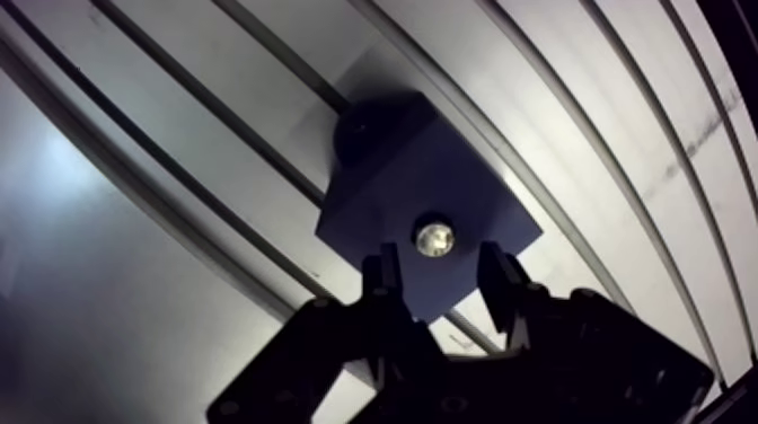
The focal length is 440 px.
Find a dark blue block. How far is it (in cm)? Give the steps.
Pixel: (384, 180)
Endpoints: (347, 262), (472, 147)
Span in pixels = sqrt((472 - 347)^2 + (262 - 147)^2) = 170 px
Real span: about 7.3 cm
Depth = focal length * real span / span in pixels = 440 * 7.3 / 170 = 18.9 cm
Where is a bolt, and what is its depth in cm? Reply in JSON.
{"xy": [434, 239], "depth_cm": 18.4}
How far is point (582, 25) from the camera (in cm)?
21.0
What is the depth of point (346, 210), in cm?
18.3
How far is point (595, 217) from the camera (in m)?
0.259
